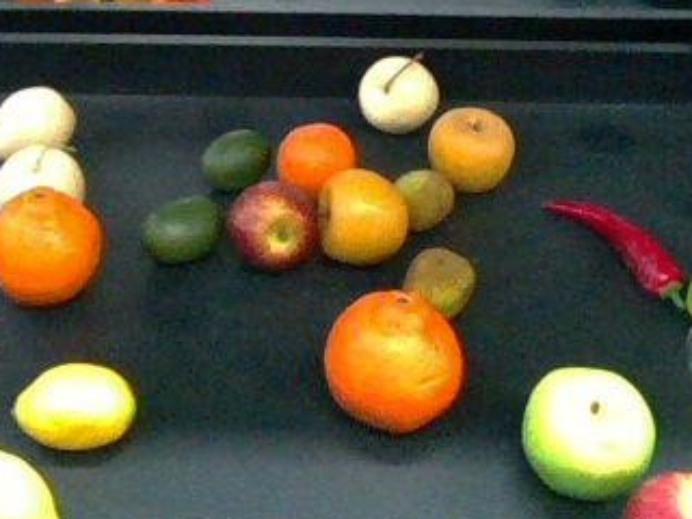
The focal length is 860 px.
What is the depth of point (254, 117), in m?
0.984
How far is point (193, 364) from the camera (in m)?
0.666
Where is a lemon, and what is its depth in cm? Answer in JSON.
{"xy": [76, 405], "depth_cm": 58.5}
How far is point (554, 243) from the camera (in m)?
0.789
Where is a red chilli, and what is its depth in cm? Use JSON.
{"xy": [647, 262], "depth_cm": 73.0}
